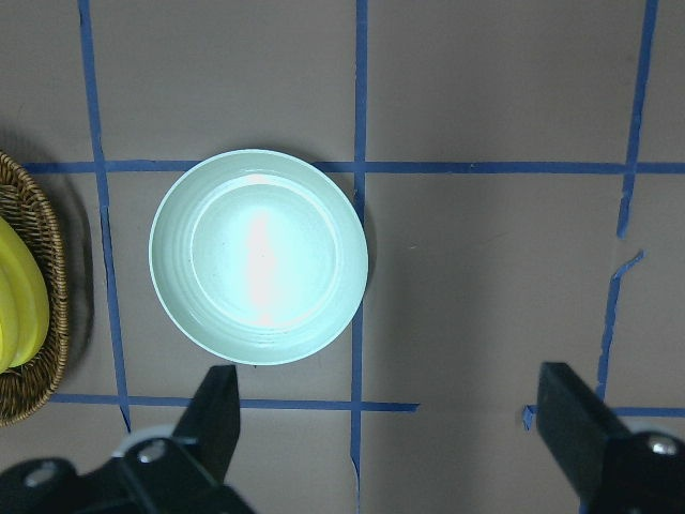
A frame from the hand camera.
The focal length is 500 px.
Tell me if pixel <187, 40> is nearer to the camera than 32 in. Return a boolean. true
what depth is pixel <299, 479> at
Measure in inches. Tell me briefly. Roughly 20.5 in from the viewpoint.
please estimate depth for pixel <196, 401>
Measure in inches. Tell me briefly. Looks like 4.8 in.
